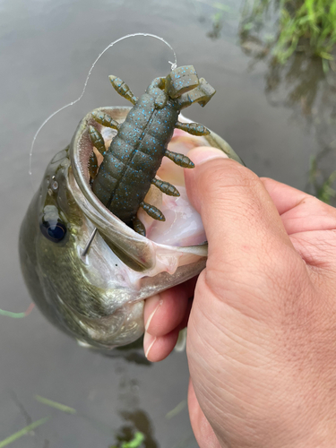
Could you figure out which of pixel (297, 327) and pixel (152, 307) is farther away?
pixel (152, 307)
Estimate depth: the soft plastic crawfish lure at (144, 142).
6 inches
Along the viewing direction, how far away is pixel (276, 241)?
6 inches
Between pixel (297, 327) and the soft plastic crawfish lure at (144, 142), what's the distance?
4 inches
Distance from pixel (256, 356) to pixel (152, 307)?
3 inches
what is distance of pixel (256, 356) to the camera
6 inches
